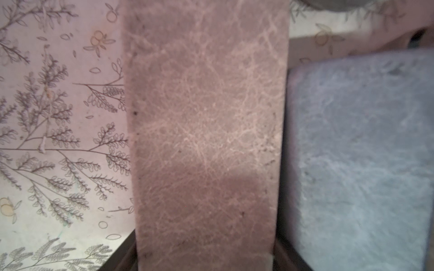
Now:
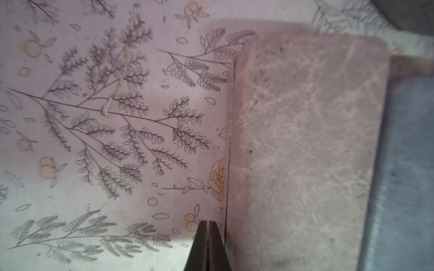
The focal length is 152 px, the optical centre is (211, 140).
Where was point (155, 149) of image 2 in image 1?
[94, 176]
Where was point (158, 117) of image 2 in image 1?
[90, 146]
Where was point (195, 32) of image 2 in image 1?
[105, 60]
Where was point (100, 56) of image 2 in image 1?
[26, 100]
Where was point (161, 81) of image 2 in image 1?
[85, 112]
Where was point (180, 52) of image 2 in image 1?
[96, 82]
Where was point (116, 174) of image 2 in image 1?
[65, 204]
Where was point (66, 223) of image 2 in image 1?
[33, 253]
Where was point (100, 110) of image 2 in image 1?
[38, 149]
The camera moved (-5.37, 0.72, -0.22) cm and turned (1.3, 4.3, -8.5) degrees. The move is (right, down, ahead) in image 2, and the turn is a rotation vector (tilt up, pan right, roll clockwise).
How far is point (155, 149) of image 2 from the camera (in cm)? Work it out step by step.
Same point in image 1: (94, 176)
Lens distortion: small
Corrected for the turn = (94, 176) rotated by (-1.3, -4.3, 8.5) degrees = (69, 162)
Shift in x = 69 − 155 = -86 px
Pixels from centre = 69 − 211 = -142 px
Depth = (focal length × move right − pixels from centre × move ahead) / shift = (152 × (-5.37) − (-142) × (-0.22)) / (-86) = (-816.24 − 31.24) / (-86) = -847.48 / (-86) = 9.9 cm
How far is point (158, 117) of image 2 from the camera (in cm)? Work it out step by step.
Same point in image 1: (90, 146)
Lens distortion: small
Corrected for the turn = (90, 146) rotated by (-1.3, -4.3, 8.5) degrees = (70, 130)
Shift in x = 70 − 158 = -88 px
Pixels from centre = 70 − 211 = -141 px
Depth = (focal length × move right − pixels from centre × move ahead) / shift = (152 × (-5.37) − (-141) × (-0.22)) / (-88) = (-816.24 − 31.02) / (-88) = -847.26 / (-88) = 9.6 cm
